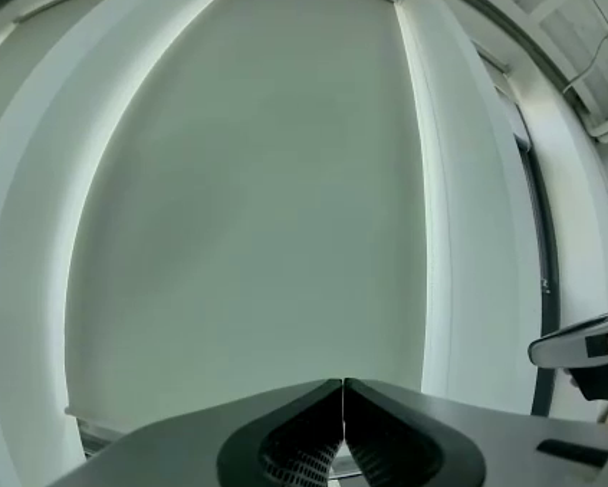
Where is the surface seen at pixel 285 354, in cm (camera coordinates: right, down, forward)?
(-3.9, 20.1, 36.9)

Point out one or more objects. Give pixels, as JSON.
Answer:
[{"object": "pale window blind", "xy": [258, 197]}]

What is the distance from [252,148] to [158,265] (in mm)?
292

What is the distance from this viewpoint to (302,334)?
381mm

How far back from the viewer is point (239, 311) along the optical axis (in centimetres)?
37.8

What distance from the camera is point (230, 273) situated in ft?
1.281

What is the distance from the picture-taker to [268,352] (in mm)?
366

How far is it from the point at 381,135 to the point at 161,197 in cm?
51.0

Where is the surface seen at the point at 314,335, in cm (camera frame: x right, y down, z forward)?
(1.5, 17.1, 38.2)

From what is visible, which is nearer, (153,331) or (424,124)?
(153,331)

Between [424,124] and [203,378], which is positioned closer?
[203,378]

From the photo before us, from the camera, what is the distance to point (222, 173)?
17.00 inches

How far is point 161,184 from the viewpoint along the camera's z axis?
406 mm

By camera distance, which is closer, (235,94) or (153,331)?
(153,331)

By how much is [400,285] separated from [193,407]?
1.567ft

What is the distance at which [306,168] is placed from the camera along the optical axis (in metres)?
0.460

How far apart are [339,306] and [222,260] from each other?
0.236m

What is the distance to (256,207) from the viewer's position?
1.397ft
